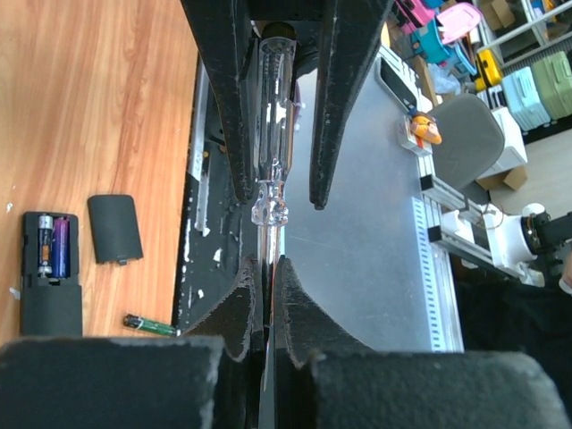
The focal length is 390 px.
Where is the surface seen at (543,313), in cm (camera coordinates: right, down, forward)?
(56.9, 21.8, 86.2)

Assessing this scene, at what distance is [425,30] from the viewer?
3.283m

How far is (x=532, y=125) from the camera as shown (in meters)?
3.724

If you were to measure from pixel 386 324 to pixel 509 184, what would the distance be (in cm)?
399.8

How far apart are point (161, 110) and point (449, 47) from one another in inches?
147.13

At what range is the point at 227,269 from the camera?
1.282ft

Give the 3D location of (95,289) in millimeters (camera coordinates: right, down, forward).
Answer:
(-149, 58, 295)

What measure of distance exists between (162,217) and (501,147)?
1.473 meters

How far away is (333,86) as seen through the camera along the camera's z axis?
117 millimetres

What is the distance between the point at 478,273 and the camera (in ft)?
3.230

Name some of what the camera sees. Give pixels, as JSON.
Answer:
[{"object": "clear-handled screwdriver", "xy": [273, 117]}]

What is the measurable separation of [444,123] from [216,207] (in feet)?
4.147

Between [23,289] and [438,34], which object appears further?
[438,34]

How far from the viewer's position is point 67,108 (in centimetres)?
31.9

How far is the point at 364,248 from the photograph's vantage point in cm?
57.7

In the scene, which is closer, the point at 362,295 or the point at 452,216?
the point at 362,295

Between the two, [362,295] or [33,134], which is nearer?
[33,134]

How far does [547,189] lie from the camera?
3767mm
